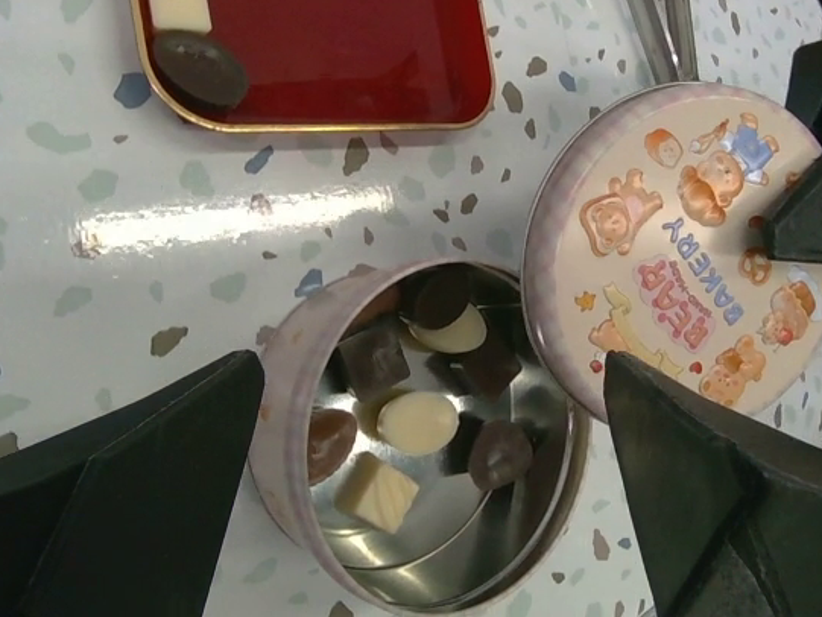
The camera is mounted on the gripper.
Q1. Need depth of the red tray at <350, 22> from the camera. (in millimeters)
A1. 286 mm.

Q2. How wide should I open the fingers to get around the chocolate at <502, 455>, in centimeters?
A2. 3.0 cm.

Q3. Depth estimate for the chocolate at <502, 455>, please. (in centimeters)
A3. 27.9 cm.

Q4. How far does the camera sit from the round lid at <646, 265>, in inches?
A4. 8.0 in.

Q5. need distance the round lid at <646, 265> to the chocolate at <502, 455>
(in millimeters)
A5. 125 mm.

